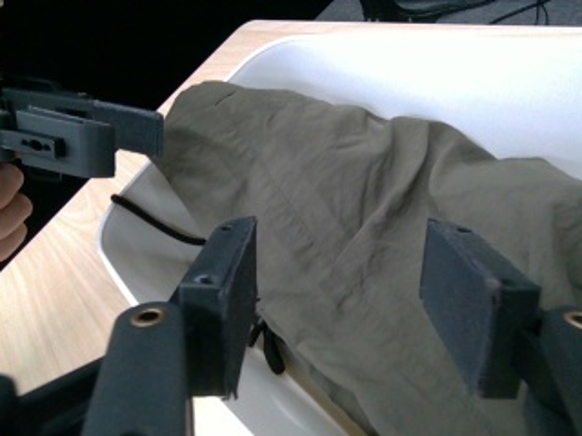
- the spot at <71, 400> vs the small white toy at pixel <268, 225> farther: not in view
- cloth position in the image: <390, 198>
